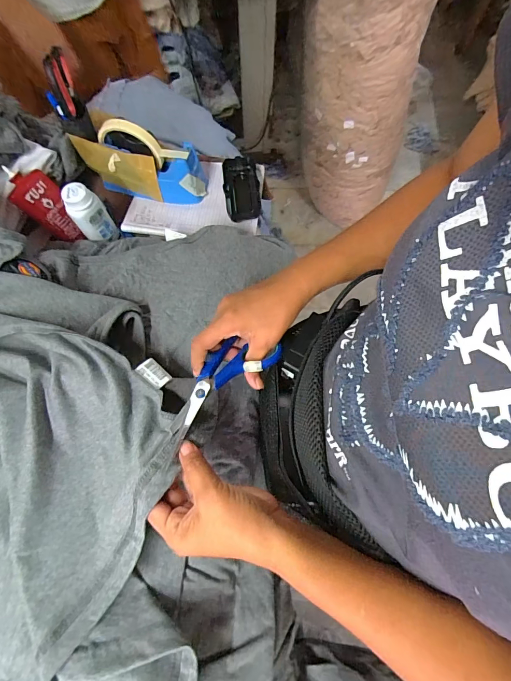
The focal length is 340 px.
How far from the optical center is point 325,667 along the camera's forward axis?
389 millimetres

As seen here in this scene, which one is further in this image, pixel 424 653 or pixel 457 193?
pixel 424 653

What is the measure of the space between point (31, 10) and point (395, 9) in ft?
2.822

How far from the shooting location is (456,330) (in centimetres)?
16.8

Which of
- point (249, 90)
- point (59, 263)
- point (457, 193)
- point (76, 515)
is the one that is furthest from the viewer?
point (249, 90)

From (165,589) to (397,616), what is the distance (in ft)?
0.703

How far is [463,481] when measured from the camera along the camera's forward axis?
0.509 ft

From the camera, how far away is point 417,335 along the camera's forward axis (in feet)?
0.621

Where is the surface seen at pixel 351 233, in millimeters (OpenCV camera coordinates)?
(101, -112, 362)

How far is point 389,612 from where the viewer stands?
246 millimetres

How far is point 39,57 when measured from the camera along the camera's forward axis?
0.776 metres

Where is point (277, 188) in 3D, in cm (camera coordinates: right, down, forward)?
(10.1, -71.7, 162.0)

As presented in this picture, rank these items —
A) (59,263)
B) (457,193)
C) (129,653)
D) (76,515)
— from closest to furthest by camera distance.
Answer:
1. (457,193)
2. (129,653)
3. (76,515)
4. (59,263)

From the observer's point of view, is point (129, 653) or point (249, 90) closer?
point (129, 653)

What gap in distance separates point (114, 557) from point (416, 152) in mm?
1952

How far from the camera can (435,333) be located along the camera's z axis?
0.181 m

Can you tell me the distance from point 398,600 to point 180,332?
0.324 meters

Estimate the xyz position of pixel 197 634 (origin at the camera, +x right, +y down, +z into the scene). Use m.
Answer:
(-0.055, 0.277, 0.324)

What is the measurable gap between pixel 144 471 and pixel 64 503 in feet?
0.350

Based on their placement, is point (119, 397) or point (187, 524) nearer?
point (187, 524)

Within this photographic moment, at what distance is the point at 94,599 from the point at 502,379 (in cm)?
36.5

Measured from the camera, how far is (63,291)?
38.6 centimetres

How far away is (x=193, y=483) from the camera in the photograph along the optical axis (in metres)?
0.284
